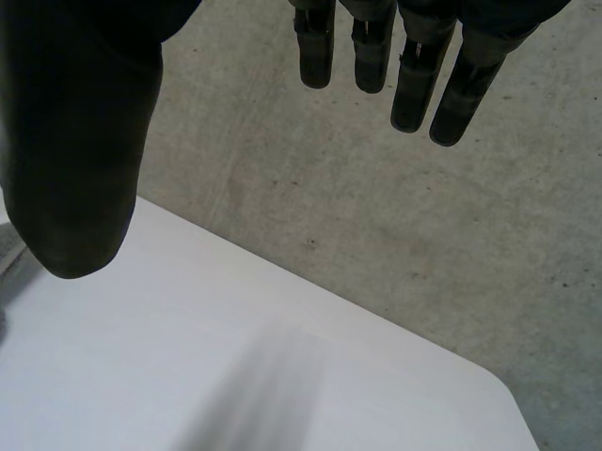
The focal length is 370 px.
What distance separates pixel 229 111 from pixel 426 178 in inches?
15.06

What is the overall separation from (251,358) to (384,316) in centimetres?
34.1

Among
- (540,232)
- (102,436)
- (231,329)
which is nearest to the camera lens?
(102,436)

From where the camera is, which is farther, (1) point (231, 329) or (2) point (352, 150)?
(2) point (352, 150)

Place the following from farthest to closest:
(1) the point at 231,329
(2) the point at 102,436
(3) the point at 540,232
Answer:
(3) the point at 540,232 → (1) the point at 231,329 → (2) the point at 102,436

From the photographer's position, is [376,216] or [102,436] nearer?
[102,436]

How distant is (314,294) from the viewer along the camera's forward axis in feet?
2.295

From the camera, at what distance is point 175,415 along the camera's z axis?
359 millimetres

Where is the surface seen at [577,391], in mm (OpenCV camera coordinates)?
(512, 310, 673)

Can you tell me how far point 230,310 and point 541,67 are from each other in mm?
603

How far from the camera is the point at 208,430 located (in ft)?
1.183

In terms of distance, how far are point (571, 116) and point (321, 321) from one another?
1.681ft

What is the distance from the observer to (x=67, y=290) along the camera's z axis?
0.448m

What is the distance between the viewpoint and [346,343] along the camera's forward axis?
0.587m

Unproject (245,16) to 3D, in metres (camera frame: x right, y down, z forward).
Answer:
(-0.091, -0.365, 0.651)

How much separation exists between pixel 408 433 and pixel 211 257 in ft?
1.357

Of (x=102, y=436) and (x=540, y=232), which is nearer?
(x=102, y=436)

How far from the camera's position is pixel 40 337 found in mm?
375

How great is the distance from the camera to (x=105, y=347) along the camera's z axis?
15.64 inches

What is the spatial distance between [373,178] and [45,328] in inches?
20.72

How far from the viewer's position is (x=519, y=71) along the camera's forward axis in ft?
1.889

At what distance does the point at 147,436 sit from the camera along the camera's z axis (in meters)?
0.329

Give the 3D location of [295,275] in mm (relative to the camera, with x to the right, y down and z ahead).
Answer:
(-4, 106, 739)
